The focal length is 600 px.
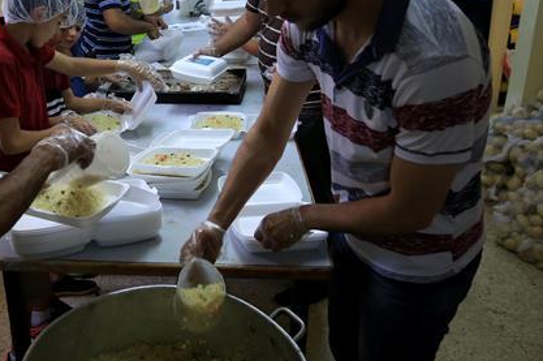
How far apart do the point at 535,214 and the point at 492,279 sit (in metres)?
0.53

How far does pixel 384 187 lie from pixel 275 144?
38 cm

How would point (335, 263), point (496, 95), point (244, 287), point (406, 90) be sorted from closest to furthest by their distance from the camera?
point (406, 90) → point (335, 263) → point (244, 287) → point (496, 95)

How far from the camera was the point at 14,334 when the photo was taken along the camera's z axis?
74.7 inches

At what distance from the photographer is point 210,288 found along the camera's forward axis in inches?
55.3

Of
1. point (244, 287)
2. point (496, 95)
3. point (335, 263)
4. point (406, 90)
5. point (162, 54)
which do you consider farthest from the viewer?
point (496, 95)

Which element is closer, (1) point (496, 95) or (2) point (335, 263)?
(2) point (335, 263)

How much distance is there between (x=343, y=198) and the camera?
156 cm

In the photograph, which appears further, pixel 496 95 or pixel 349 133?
pixel 496 95

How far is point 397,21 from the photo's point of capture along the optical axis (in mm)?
1234

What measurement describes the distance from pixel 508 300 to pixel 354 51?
2.40m

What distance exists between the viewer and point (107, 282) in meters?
3.17

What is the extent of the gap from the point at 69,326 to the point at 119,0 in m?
2.75

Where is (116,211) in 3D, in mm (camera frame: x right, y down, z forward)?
(-446, 90, 1678)

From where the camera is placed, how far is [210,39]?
14.9 ft

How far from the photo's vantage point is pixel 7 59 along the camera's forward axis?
6.48ft

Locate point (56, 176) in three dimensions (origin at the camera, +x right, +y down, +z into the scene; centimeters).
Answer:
(-64, -1, 171)

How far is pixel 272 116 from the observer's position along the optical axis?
1.67 m

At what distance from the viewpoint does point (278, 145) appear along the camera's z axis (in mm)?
1699

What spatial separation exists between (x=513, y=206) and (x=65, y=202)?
301 centimetres

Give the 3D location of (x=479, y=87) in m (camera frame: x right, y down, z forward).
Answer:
(0.40, -0.19, 1.29)

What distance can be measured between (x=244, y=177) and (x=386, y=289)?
18.6 inches

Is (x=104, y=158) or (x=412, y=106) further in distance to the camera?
(x=104, y=158)
